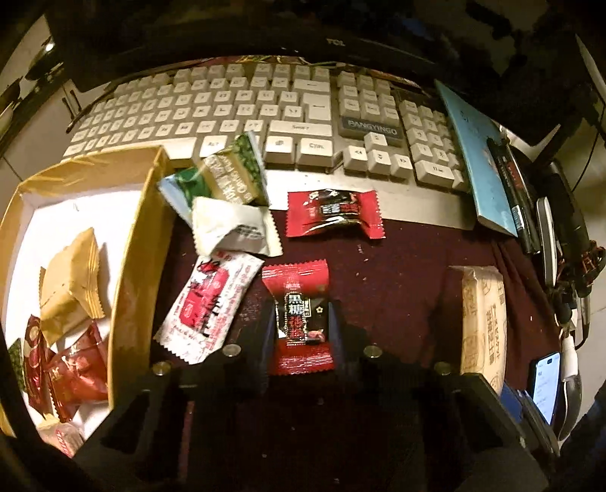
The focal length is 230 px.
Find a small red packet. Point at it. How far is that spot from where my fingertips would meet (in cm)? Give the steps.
Where the fingertips would meet: at (300, 310), depth ~ 13.1 cm
Small red packet: at (318, 210), depth ~ 14.4 cm
Forward = object depth - fingertip depth = 14.4 - 13.1 = 1.3 cm
Right of the fingertips ~ 1.1 cm
Down from the fingertips ~ -5.9 cm
Straight-line distance = sqrt(forward**2 + right**2 + down**2) = sqrt(1.3**2 + 1.1**2 + (-5.9)**2) = 6.1 cm
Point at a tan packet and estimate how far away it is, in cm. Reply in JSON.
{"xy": [484, 311], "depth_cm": 7.6}
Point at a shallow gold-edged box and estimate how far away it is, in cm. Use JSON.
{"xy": [129, 170], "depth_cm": 12.7}
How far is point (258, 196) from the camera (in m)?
0.134
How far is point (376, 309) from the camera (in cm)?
13.2
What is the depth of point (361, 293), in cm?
13.5
